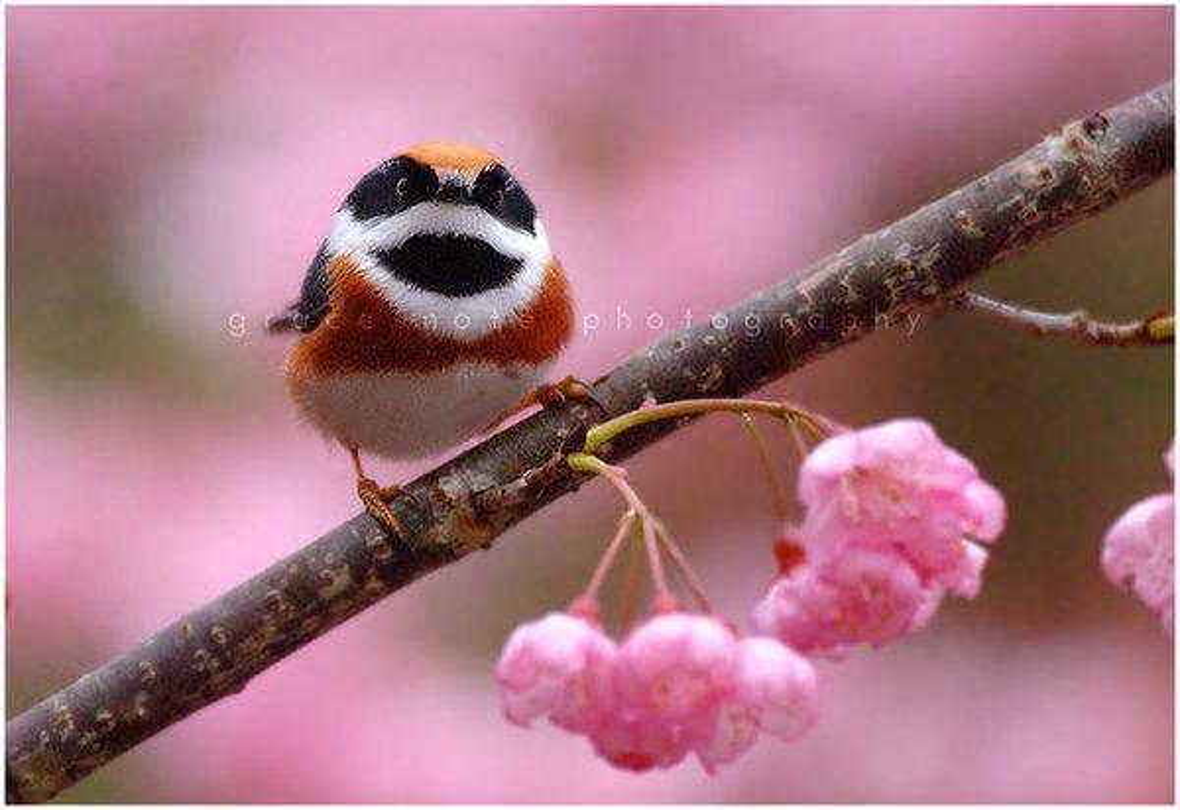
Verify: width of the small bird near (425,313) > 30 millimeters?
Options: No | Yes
Yes

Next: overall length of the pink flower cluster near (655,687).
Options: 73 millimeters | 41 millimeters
41 millimeters

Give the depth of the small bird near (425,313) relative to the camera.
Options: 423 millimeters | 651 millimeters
423 millimeters

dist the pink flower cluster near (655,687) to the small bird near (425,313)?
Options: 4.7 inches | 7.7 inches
4.7 inches

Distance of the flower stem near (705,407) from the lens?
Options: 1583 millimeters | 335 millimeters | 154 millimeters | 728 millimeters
335 millimeters

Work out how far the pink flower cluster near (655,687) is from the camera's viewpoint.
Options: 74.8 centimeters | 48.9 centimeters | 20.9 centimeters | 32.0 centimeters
32.0 centimeters

